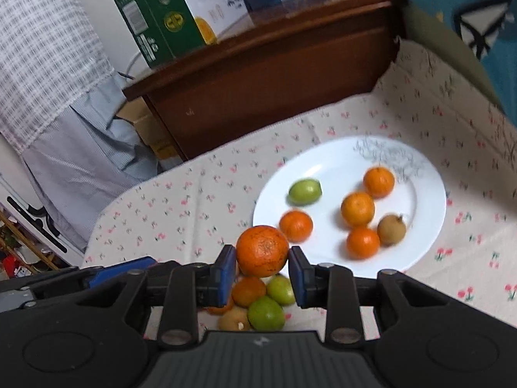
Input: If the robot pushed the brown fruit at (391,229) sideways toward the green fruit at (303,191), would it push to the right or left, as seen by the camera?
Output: left
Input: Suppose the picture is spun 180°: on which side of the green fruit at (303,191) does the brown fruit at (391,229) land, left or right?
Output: left
